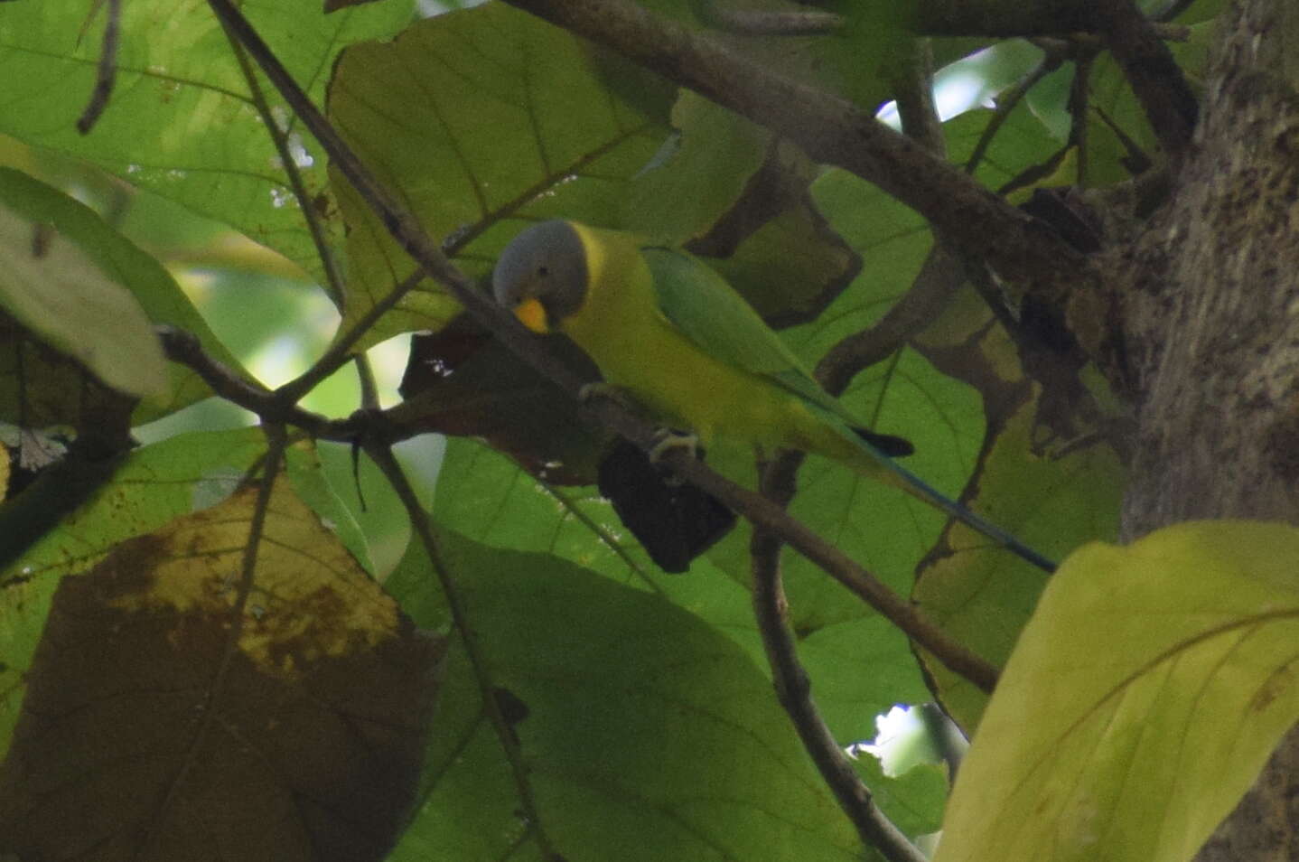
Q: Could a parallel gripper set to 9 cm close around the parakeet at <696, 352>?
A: yes
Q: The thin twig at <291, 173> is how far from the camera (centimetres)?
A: I'd say 86.6 cm.
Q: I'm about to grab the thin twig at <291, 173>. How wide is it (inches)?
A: I'd put it at 0.2 in.
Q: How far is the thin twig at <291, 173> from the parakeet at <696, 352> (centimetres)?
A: Around 22.3 cm, point to point.
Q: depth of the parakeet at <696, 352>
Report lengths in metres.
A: It's about 0.995 m away.
